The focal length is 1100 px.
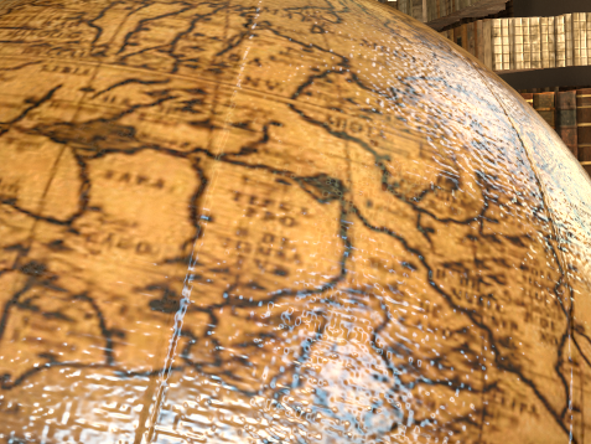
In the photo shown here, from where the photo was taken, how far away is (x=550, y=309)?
77 centimetres

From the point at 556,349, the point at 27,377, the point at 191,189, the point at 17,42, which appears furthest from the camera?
the point at 17,42

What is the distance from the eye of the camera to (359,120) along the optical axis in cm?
77

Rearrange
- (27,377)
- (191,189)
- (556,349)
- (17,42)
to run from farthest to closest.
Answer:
(17,42)
(556,349)
(191,189)
(27,377)

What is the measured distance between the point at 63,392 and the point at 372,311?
0.19 metres

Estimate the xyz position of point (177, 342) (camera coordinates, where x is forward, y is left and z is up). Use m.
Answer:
(0.66, 0.07, -0.07)

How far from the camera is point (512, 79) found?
27.8ft

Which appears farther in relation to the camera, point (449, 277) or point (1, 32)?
point (1, 32)

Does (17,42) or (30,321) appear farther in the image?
(17,42)

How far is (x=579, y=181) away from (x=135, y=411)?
438mm

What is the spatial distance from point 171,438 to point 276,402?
0.07m

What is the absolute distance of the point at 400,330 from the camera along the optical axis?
2.29 feet

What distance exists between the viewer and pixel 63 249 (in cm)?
68

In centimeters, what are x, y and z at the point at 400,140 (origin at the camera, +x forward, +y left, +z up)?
(77, -7, 6)

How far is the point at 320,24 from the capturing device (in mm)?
843

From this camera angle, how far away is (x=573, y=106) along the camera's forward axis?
5.87 m

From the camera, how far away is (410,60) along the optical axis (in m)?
0.85

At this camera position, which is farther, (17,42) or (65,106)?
(17,42)

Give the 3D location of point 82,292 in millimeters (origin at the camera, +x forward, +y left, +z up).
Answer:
(671, 130, -43)

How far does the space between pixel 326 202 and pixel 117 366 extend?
0.17 metres

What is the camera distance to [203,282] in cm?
68

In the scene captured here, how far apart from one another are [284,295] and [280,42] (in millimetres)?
216

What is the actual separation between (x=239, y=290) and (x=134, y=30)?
0.77 feet
